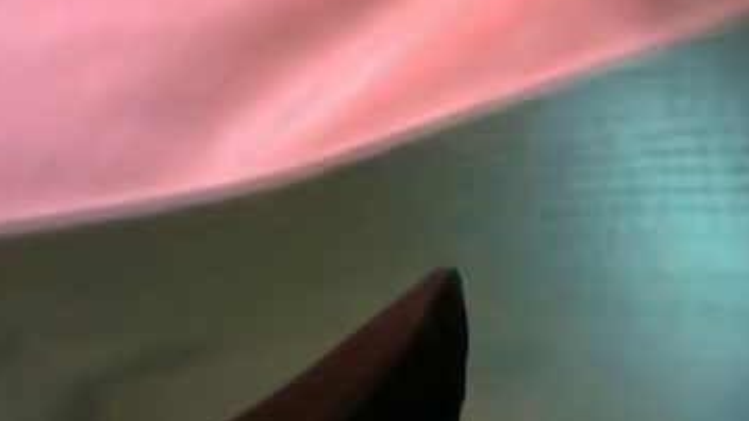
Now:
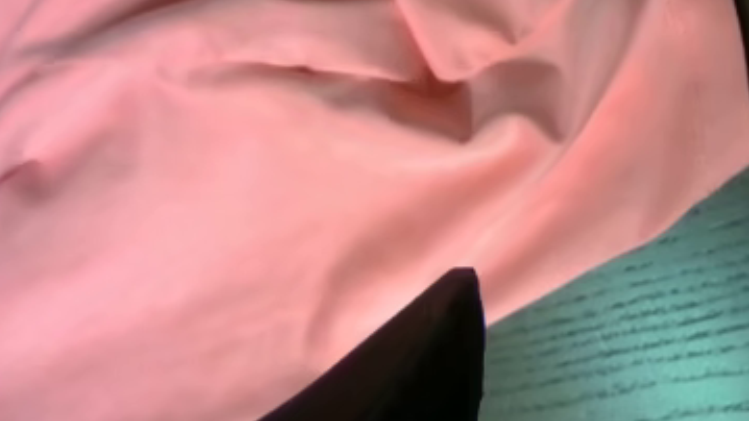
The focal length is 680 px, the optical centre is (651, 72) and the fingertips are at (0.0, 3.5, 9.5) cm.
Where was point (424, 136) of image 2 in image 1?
out of view
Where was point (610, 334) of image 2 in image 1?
[631, 168]
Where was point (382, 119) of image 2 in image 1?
out of view
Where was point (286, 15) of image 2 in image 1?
out of view
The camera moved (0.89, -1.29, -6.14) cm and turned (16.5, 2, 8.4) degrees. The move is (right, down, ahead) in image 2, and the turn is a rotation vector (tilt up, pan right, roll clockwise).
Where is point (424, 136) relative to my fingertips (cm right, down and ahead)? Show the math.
Same point in image 1: out of view, so can't triangulate
Depth by eye ~ 19.1 cm
Right of the camera = (x - centre x) * depth / focal length = (424 - 651) * 19.1 / 680 = -6.4 cm
Down from the camera = (y - centre y) * depth / focal length = (136 - 72) * 19.1 / 680 = 1.8 cm
From the fingertips = (right, down, depth) - fingertips = (-6.4, 1.8, 19.1) - (0.0, 3.5, 9.5) = (-6.4, -1.7, 9.6) cm
Between the fingers? no
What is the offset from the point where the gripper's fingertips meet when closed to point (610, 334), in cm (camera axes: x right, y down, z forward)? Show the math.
Same point in image 1: (631, 168)
Lens distortion: small
Corrected for the turn = (631, 168) rotated by (-16.5, -2, -8.4) degrees = (635, 386)
Shift in y = 386 - 334 = 52 px
Pixels from centre = 386 - 72 = 314 px
Depth = (focal length * move down - pixels from centre * move ahead) / shift = (680 * (-1.29) - 314 * (-6.14)) / 52 = (-877.2 - (-1927.96)) / 52 = 1050.76 / 52 = 20.2 cm
Right of the camera = (x - centre x) * depth / focal length = (610 - 651) * 20.2 / 680 = -1.2 cm
Down from the camera = (y - centre y) * depth / focal length = (334 - 72) * 20.2 / 680 = 7.8 cm
From the fingertips = (right, down, depth) - fingertips = (-1.2, 7.8, 20.2) - (0.0, 3.5, 9.5) = (-1.2, 4.3, 10.7) cm
Between the fingers? no
